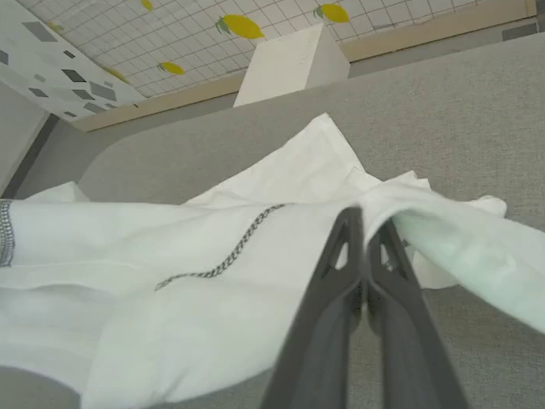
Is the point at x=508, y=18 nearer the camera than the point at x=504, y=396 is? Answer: nope
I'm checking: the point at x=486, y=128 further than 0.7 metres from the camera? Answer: nope
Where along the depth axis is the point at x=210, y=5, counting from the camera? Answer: roughly 1.002 metres
